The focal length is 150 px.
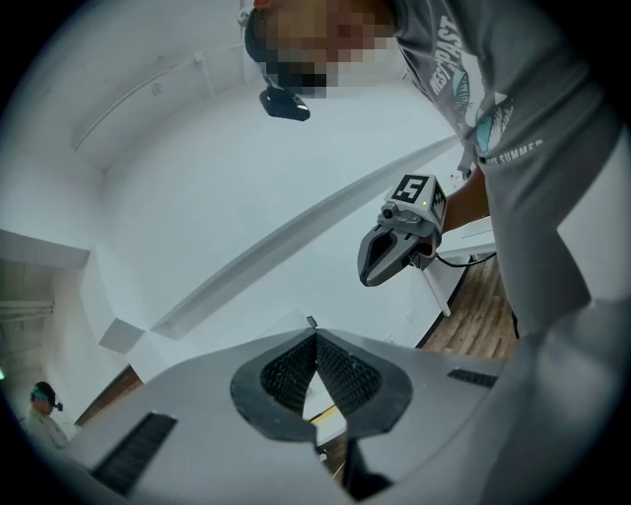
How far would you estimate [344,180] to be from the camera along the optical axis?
0.809m

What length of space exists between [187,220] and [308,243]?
678mm

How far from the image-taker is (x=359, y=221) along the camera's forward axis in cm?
93.5

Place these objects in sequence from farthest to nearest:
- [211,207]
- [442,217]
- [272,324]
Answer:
[272,324]
[211,207]
[442,217]

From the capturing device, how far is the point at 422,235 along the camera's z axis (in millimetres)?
191

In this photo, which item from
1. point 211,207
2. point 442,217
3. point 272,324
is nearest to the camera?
point 442,217

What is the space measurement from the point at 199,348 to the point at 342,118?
186.8 centimetres

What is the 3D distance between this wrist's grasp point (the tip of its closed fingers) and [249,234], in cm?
68.9

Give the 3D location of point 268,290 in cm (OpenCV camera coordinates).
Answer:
(-27.7, 21.0, 82.6)

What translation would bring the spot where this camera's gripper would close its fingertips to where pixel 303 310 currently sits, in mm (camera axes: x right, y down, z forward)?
(-89, 286, 758)

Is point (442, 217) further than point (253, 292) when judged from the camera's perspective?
No

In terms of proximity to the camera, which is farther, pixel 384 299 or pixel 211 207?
pixel 384 299

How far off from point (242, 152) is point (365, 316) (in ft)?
4.199

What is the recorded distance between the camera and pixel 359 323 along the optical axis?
94.0 centimetres

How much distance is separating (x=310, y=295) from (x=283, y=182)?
65.4 cm

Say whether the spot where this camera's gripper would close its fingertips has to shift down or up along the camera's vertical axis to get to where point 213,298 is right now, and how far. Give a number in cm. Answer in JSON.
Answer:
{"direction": "down", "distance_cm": 20.8}

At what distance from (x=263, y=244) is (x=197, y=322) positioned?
673mm

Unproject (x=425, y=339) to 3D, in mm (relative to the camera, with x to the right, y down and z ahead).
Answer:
(977, 770, 1053)

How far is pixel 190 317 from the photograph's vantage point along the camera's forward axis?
2.434 ft

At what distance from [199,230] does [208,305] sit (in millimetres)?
450

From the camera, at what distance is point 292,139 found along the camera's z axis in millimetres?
755

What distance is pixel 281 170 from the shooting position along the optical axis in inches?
28.90

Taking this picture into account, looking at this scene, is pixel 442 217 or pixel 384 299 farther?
pixel 384 299

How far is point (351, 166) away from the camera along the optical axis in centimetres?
82.1

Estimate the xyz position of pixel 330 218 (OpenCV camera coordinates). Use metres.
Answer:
(0.087, -0.220, 0.893)

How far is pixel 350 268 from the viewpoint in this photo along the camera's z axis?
926 millimetres

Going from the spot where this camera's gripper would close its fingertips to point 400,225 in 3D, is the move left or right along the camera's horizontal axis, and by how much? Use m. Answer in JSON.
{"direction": "right", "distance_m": 0.128}
